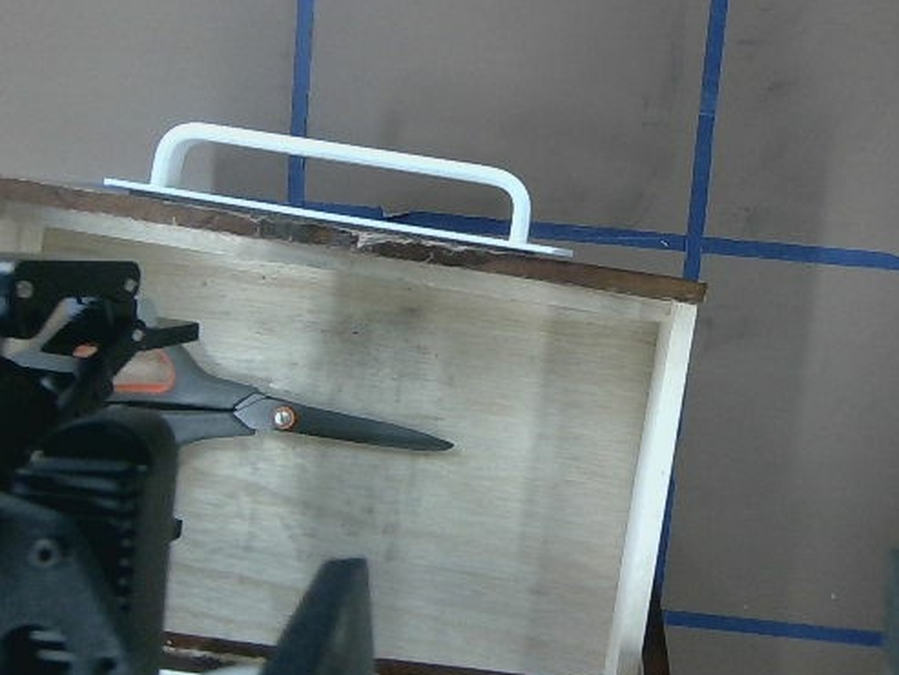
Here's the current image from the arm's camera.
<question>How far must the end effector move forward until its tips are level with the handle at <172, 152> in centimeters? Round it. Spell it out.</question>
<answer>Twenty-one centimetres</answer>
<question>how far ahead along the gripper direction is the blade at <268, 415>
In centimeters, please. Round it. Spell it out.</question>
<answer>Twenty-three centimetres</answer>
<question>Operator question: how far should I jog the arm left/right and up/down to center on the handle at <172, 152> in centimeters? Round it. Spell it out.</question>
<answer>Eighteen centimetres left; nine centimetres up</answer>
